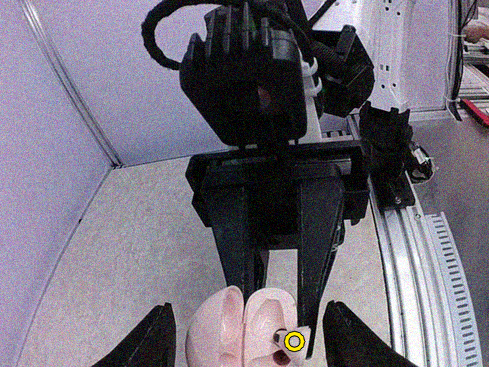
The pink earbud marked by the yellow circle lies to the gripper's right.
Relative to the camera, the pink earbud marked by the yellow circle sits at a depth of 8 cm.
